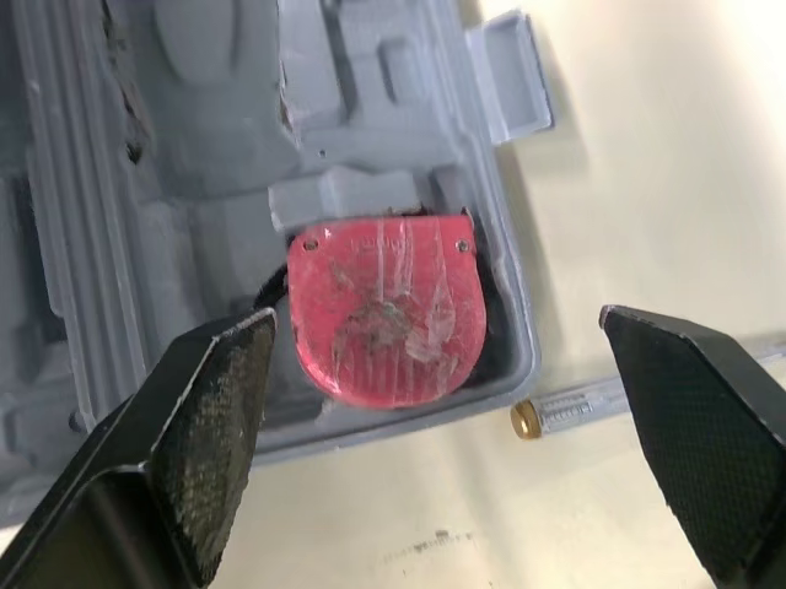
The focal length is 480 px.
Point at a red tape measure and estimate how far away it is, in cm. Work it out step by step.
Location: (387, 324)
Edge pixels: (291, 319), (485, 306)
Apparent span = sqrt((485 - 291)^2 + (319 - 306)^2) = 194 px
True span: about 6.1 cm
Depth = focal length * true span / apparent span = 480 * 6.1 / 194 = 15.1 cm
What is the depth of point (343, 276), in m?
0.149
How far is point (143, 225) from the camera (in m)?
0.154
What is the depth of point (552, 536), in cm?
17.1
